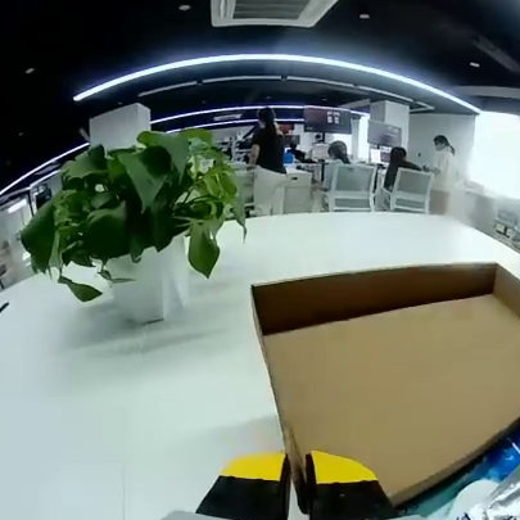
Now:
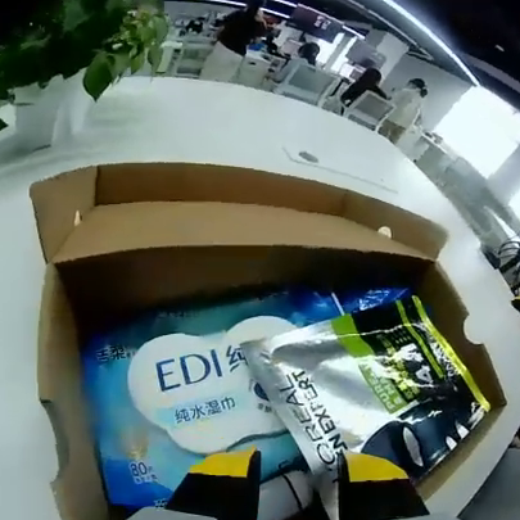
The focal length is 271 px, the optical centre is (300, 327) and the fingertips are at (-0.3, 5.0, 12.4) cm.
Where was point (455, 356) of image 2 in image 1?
out of view
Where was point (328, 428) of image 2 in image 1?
out of view
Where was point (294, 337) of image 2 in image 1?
[498, 492]
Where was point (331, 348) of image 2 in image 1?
out of view
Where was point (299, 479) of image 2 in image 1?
out of view
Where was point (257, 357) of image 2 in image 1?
[479, 518]
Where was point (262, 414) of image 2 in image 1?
out of view
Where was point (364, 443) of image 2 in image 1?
out of view
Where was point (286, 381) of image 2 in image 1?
out of view
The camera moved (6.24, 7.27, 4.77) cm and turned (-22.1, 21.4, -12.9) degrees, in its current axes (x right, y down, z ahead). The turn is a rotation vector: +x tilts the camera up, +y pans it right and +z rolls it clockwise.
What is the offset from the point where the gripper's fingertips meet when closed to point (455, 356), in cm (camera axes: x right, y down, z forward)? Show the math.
Match in image 1: out of view, so can't triangulate
Depth by eye ≈ 19.8 cm
Right of the camera ≈ 12.8 cm
Down from the camera ≈ 2.4 cm
From the fingertips = (right, down, depth) − fingertips = (12.8, 2.4, 19.8) − (-0.3, 5.0, 12.4) = (13.1, -2.6, 7.4) cm
Between the fingers? no
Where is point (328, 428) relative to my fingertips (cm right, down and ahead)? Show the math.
Match in image 1: out of view, so can't triangulate
Depth by eye ≈ 13.3 cm
Right of the camera ≈ 1.4 cm
Down from the camera ≈ 5.2 cm
From the fingertips = (right, down, depth) − fingertips = (1.4, 5.2, 13.3) − (-0.3, 5.0, 12.4) = (1.7, 0.2, 0.9) cm
Between the fingers? maybe
